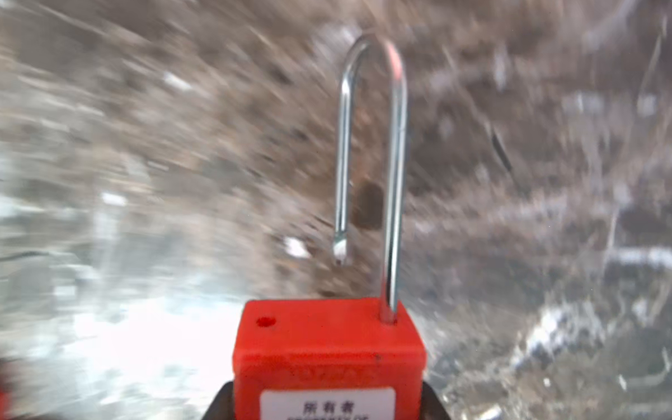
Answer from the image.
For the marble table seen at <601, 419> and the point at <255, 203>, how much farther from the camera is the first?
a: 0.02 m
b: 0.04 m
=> a: 0.02 m
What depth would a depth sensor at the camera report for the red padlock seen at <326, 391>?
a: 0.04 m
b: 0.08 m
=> b: 0.08 m
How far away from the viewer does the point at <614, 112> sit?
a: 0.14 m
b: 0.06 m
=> a: 0.14 m
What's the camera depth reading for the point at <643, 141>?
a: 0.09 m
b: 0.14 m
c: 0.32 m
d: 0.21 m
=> b: 0.14 m
